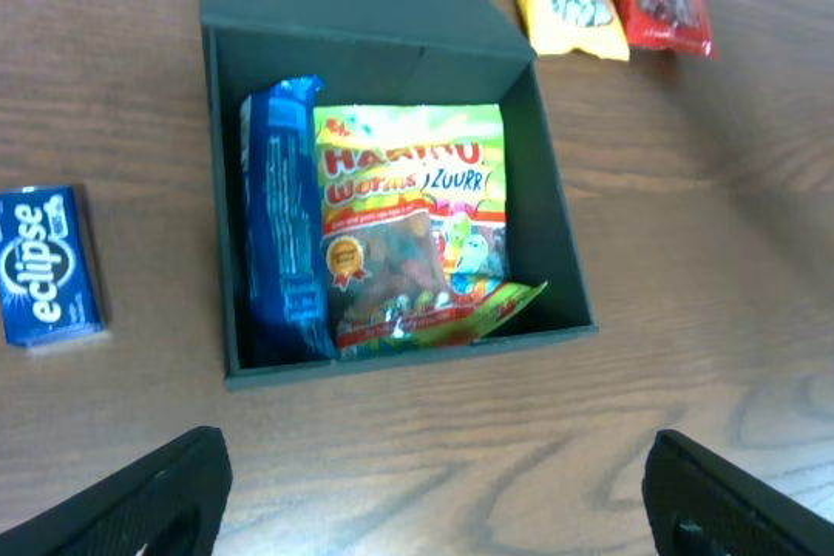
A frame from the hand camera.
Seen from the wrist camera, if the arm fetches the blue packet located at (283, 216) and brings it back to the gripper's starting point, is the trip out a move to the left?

Yes.

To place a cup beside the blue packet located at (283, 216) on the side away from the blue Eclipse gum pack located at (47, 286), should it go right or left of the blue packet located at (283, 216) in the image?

Right.

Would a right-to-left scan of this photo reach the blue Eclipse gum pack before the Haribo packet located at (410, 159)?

No.

